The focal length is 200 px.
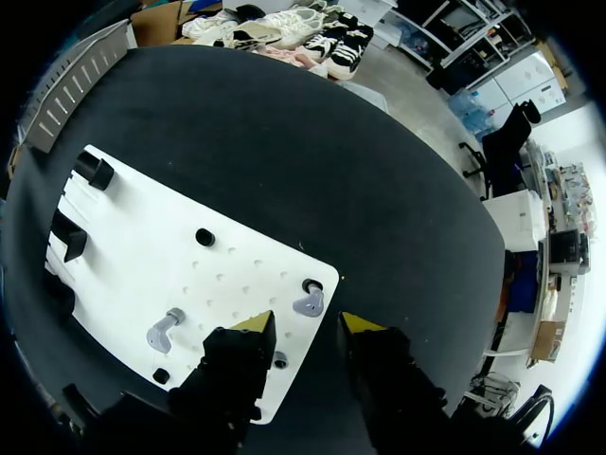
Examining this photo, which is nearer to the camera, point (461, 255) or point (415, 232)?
point (415, 232)

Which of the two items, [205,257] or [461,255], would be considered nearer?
[205,257]

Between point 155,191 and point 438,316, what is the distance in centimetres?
30.7

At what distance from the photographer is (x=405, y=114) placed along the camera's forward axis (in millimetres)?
1292

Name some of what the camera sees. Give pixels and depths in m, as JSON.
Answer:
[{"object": "lavender earbud", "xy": [310, 302], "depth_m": 0.109}, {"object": "white pegboard", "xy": [142, 256], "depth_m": 0.110}]

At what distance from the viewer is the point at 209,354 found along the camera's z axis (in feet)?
0.214

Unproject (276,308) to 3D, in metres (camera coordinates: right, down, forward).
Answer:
(-0.021, 0.050, 0.133)

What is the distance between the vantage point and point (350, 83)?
1117mm

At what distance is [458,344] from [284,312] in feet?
0.868

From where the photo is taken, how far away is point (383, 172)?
0.182 m

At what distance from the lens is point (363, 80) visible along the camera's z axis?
121.5 centimetres

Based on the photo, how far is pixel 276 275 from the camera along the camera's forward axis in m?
0.136

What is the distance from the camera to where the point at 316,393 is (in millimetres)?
139

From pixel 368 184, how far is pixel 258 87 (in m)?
0.150

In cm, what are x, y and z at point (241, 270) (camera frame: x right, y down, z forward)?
(-4.4, 2.2, 13.0)

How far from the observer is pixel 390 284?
0.169 meters

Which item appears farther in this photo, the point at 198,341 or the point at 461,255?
the point at 461,255

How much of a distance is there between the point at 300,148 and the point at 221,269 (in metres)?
0.118
